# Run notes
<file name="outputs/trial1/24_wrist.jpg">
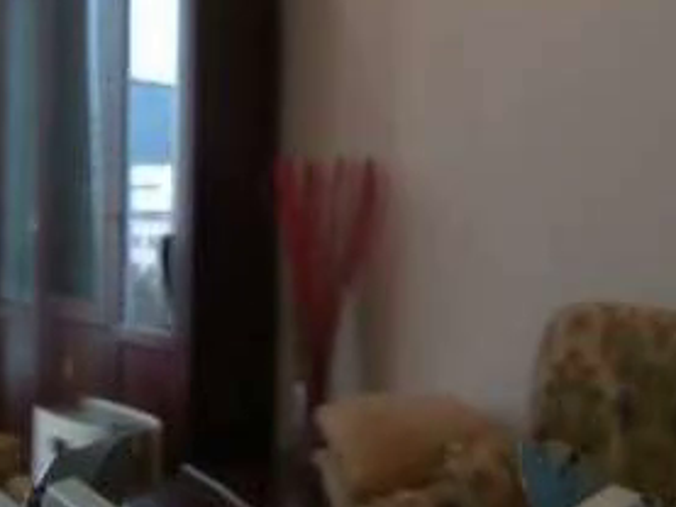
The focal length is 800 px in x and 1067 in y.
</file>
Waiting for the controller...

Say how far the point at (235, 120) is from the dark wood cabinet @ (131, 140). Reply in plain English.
I get 46 cm.
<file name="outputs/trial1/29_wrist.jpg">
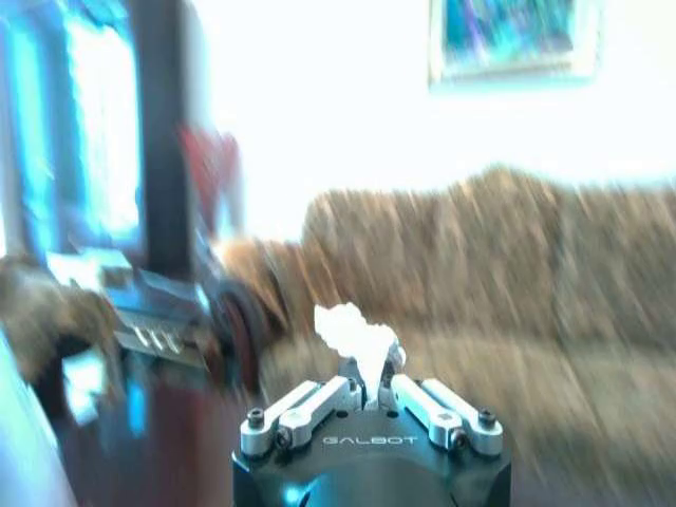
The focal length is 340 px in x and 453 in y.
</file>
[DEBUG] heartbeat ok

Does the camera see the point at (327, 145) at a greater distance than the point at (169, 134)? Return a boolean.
False
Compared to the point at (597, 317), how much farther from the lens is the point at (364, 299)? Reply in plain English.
By about 36 cm.
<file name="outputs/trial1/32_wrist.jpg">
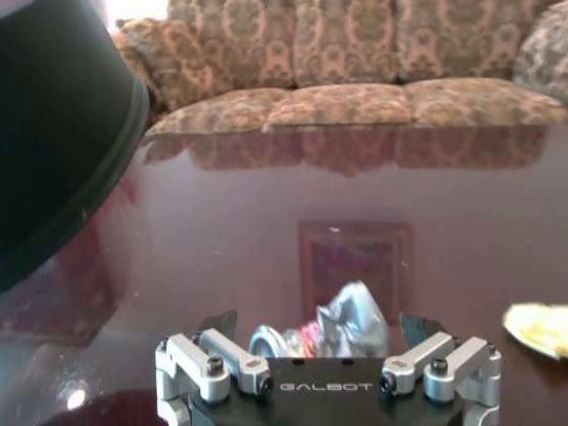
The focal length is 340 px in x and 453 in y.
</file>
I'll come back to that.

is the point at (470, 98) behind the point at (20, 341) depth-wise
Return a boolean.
True
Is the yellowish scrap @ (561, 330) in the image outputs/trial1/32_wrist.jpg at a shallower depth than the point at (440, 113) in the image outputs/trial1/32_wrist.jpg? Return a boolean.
True
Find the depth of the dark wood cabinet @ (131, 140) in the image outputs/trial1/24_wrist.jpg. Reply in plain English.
Close to 299 cm.
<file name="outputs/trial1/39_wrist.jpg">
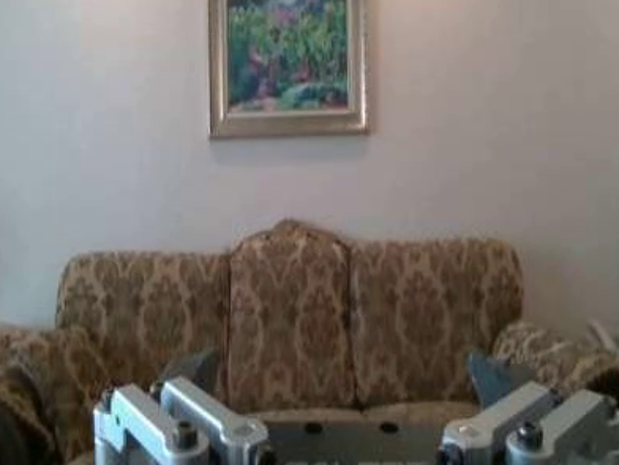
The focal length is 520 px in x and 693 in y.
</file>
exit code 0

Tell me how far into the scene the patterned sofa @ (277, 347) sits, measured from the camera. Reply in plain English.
227 cm or so.
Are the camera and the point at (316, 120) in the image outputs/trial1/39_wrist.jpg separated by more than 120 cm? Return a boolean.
True
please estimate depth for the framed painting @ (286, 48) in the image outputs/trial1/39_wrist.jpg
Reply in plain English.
The depth is 262 cm.
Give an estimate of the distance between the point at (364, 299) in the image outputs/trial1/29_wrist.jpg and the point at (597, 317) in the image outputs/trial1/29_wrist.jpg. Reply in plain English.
Looks like 91 cm.
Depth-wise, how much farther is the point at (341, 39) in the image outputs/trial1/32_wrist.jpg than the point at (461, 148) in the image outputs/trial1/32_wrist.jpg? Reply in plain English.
I'd say 98 cm.
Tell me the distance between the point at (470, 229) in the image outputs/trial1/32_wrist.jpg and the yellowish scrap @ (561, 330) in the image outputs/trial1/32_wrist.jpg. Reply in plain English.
That's roughly 20 cm.
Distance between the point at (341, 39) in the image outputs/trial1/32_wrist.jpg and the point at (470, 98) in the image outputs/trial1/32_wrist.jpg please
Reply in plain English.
Best guess: 74 cm.
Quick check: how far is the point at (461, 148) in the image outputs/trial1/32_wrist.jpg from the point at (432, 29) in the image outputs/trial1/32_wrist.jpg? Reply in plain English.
approx 106 cm
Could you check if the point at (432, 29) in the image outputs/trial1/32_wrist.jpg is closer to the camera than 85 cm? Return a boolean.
False
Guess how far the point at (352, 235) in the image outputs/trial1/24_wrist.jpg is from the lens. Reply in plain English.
265 cm or so.
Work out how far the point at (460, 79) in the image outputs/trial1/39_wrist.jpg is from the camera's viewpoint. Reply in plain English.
About 264 cm.
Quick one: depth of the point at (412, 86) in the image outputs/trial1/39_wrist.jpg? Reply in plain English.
264 cm or so.
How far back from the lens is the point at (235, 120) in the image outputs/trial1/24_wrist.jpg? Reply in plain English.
283 cm.
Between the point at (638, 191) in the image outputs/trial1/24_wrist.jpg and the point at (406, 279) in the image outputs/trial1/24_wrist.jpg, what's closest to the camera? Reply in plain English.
It's the point at (638, 191) in the image outputs/trial1/24_wrist.jpg.
